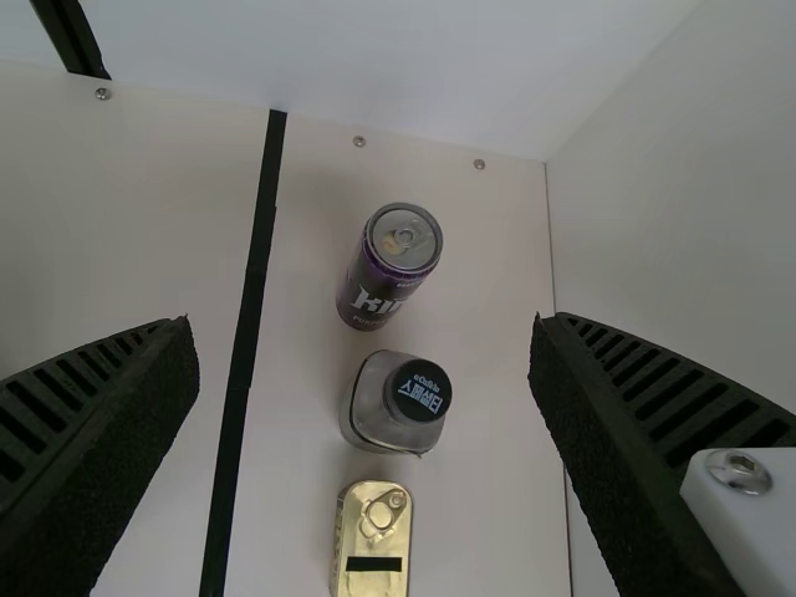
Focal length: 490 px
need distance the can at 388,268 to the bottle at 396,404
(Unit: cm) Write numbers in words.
nine centimetres
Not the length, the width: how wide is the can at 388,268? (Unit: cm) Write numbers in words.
five centimetres
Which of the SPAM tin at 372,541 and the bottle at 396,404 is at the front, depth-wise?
the bottle
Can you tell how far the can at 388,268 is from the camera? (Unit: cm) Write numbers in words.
thirty-three centimetres
